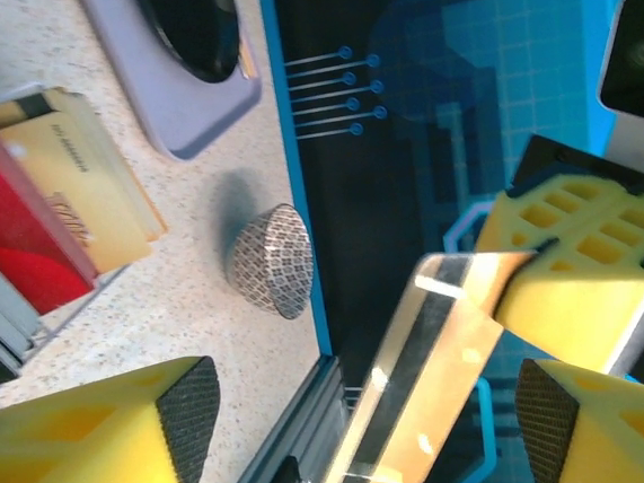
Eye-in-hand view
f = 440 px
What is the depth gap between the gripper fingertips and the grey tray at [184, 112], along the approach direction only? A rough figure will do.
Roughly 33 centimeters ahead of the tips.
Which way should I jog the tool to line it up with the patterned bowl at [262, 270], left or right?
Left for the patterned bowl at [262, 270].
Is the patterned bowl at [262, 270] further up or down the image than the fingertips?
In the image, the patterned bowl at [262, 270] appears further up.
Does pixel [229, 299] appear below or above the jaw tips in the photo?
Pixel [229, 299] appears above the jaw tips in the photo.
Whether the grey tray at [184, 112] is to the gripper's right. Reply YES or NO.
NO
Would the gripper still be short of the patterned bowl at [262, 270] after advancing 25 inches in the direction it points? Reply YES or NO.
NO
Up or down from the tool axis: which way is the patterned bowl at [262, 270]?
The gripper should go down.
